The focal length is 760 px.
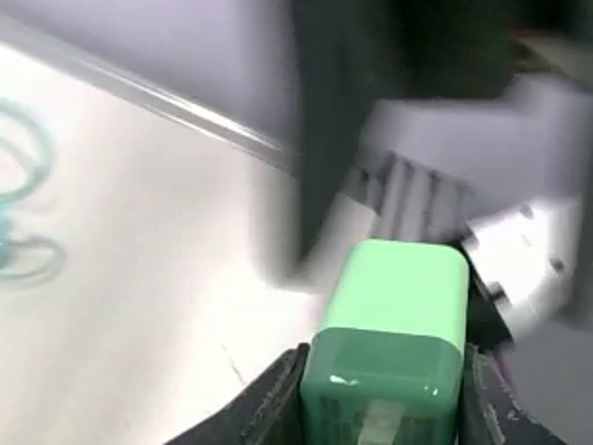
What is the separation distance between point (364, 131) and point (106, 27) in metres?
0.641

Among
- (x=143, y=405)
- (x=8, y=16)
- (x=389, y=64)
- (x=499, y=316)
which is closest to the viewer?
(x=389, y=64)

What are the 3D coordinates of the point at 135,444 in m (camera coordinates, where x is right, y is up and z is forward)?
(-0.101, -0.142, 0.492)

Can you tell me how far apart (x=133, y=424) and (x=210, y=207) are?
0.714ft

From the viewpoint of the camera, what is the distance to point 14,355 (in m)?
0.512

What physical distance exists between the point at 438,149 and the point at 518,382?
26.4 centimetres

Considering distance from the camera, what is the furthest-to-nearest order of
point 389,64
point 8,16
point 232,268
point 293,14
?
point 8,16 → point 232,268 → point 389,64 → point 293,14

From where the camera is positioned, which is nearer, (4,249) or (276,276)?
(4,249)

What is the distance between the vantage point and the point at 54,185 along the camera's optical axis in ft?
2.047

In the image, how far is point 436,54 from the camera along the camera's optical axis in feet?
0.681

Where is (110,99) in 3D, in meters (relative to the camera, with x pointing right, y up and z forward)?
(-0.162, 0.109, 0.717)

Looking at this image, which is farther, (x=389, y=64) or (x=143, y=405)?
(x=143, y=405)

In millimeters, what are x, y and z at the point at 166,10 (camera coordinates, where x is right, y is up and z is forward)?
(-118, 197, 748)

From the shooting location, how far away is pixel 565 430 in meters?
0.610

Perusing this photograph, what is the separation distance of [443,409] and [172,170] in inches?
22.95

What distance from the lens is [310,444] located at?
0.094m

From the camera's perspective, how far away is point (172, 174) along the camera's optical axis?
67.5cm

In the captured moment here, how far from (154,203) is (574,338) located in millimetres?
406

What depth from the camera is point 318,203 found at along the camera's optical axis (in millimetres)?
179

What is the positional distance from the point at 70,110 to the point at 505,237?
15.91 inches

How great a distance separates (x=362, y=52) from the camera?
7.22 inches

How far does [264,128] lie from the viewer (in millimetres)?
804

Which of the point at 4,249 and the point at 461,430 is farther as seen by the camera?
the point at 4,249
